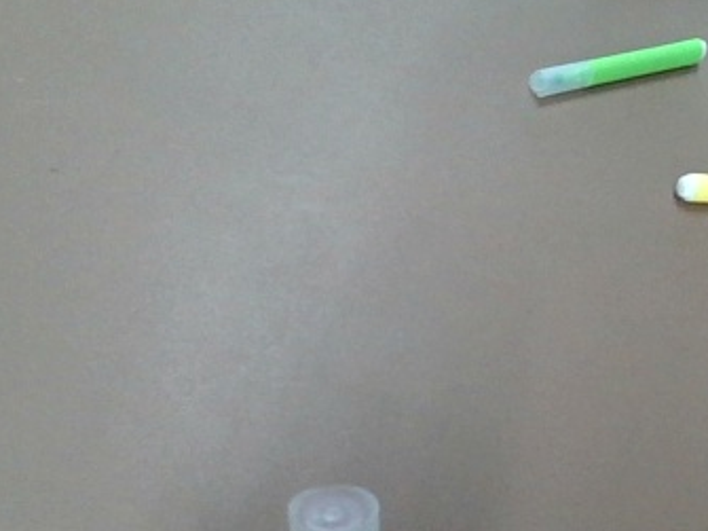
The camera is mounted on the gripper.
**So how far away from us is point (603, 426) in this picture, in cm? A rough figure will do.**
37

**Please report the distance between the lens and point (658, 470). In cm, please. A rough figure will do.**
37

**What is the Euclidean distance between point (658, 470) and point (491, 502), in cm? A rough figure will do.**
9

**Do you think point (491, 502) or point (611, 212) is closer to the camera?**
point (491, 502)

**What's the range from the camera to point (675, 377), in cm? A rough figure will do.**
40

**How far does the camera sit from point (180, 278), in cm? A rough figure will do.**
38

